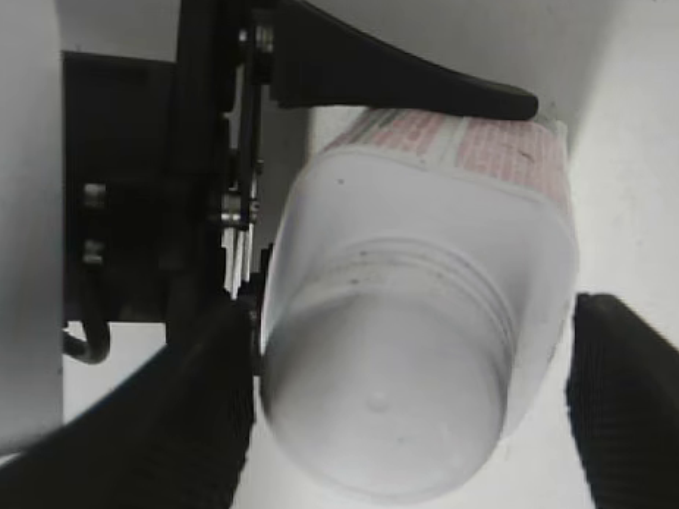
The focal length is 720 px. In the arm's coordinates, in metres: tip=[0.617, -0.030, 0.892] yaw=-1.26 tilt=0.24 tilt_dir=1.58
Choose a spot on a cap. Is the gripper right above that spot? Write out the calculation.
Cap: at (383, 411)
Where the gripper would land: (413, 350)
Error right in the picture ≈ -0.002 m
Error up in the picture ≈ -0.003 m
Picture right, in the arm's axes = (cos(yaw), sin(yaw)) = (cos(-1.26), sin(-1.26)) = (0.306, -0.952)
Picture up, in the arm's axes = (-sin(yaw), cos(yaw)) = (0.952, 0.306)
Move = error right · picture right + error up · picture up = -0.002 · (0.306, -0.952) + (-0.003) · (0.952, 0.306) = (-0.003, 0.001) m
New position = tip + move = (0.617, -0.030) + (-0.003, 0.001) = (0.614, -0.029) m
Distance to move = √((-0.003)² + 0.001²) = 0.003 m
Lined up (within 0.02 m)? 0.003 < 0.02, so yes
